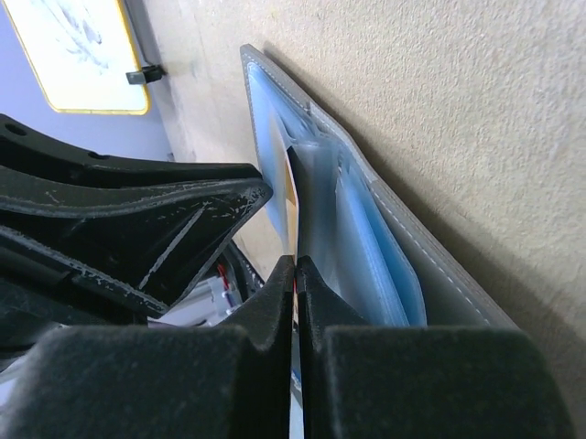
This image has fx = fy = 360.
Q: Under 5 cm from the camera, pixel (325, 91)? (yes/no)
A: no
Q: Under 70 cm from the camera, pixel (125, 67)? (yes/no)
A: yes
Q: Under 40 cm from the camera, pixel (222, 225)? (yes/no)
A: yes
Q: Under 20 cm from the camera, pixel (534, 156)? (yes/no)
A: yes
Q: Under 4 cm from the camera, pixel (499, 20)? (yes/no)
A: no
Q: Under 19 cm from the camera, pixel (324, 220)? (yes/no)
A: yes
